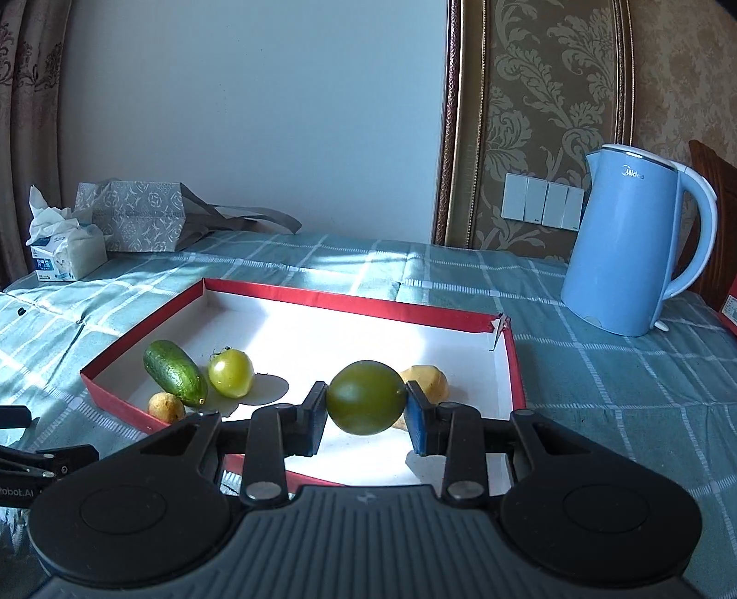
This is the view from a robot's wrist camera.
Prompt: Please work out how wide the round green tomato seen at 367,396 is. (Unit: cm)
Response: 3.1

Prompt: depth check: the blue kettle vs the round green tomato seen at 367,396, which is farther
Response: blue kettle

